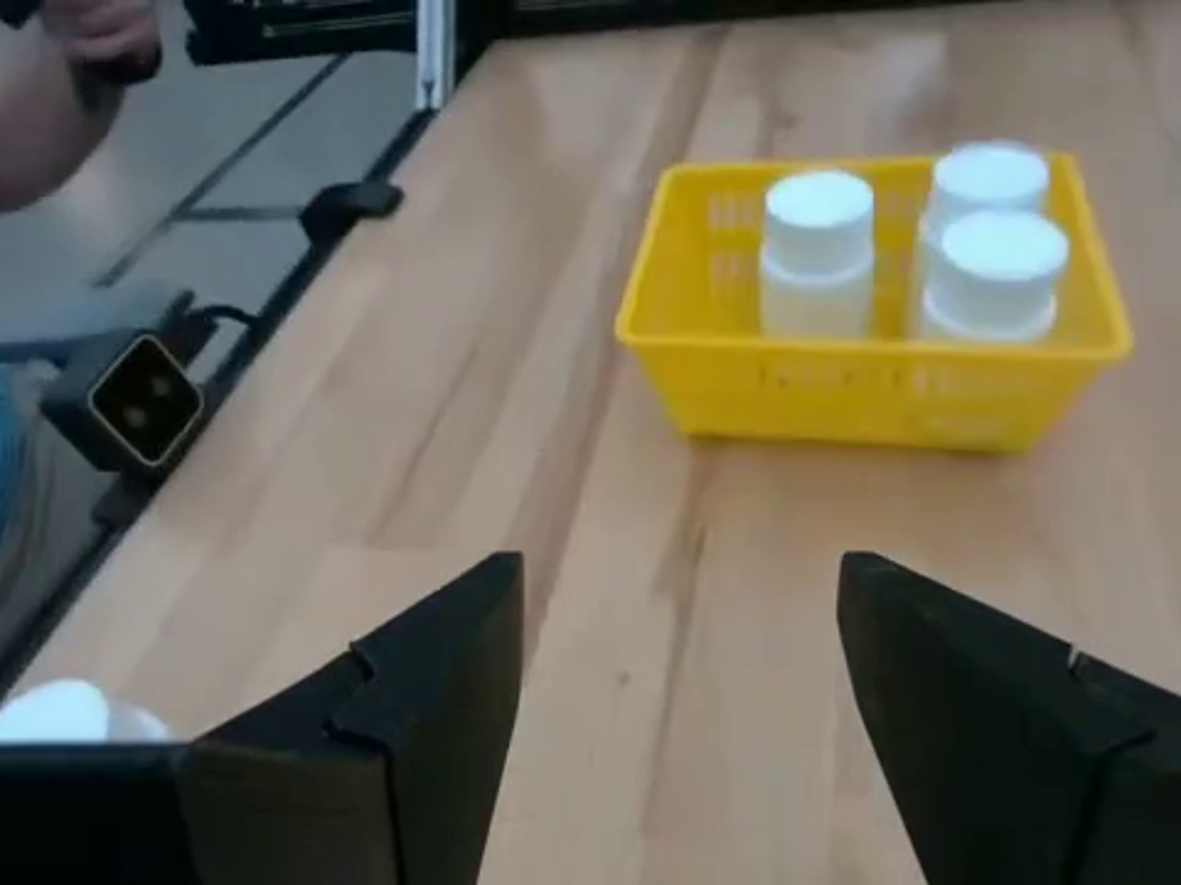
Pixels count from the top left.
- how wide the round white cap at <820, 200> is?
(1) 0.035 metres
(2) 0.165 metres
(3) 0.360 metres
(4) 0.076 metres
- 1
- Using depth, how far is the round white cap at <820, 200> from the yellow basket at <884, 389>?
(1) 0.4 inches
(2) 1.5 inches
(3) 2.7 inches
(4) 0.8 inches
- 3
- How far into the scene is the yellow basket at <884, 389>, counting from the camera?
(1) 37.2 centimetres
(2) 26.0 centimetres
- 2
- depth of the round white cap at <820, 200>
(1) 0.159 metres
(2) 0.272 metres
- 2
